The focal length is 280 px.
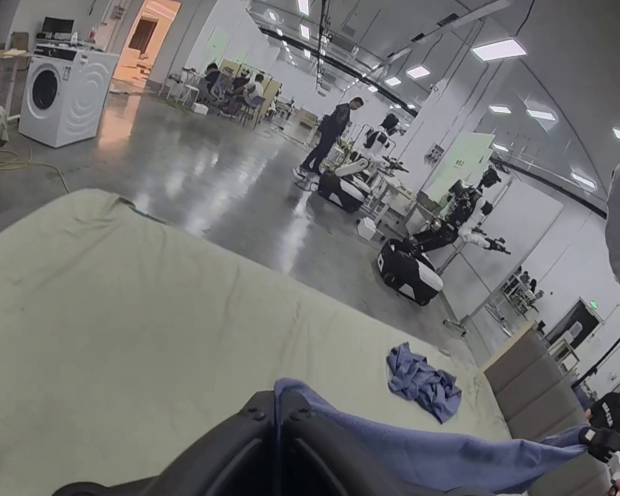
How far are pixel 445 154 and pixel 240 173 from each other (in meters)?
4.52

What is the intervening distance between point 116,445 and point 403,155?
20.890ft

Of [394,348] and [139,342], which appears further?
[394,348]

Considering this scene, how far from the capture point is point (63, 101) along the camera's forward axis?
1359 millimetres

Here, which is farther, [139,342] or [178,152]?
[178,152]

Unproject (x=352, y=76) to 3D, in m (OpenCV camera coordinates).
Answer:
(1.258, -4.666, 6.707)

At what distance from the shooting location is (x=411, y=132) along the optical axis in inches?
217.94

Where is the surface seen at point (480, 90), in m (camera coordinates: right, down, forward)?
(3.792, -3.491, 4.818)

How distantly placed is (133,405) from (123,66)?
791.9 centimetres

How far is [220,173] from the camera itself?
2.83m

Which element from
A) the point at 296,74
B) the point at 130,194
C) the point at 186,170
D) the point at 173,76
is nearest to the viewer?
the point at 130,194

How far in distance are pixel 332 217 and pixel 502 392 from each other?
276.2cm

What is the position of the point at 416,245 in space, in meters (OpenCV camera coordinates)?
(1.054, -0.038, 2.642)

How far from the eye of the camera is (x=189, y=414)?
0.40m

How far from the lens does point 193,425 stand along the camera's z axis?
38.5 centimetres

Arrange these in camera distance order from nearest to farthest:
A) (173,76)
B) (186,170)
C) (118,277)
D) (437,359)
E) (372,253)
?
(118,277) → (437,359) → (186,170) → (372,253) → (173,76)

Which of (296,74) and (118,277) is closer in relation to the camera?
(118,277)

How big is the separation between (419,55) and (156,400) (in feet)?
28.04

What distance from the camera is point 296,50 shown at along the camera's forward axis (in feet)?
20.38

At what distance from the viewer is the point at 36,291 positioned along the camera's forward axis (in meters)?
0.38

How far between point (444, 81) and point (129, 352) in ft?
22.42

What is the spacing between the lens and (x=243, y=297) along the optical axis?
747mm

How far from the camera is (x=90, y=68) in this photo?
1.43 m
